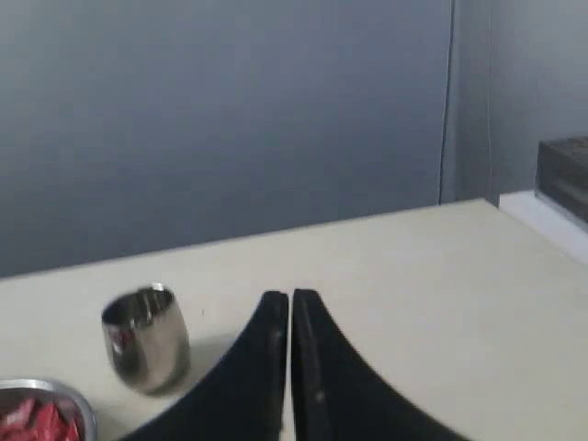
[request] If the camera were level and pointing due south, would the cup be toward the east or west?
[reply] East
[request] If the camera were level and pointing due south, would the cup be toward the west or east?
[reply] East
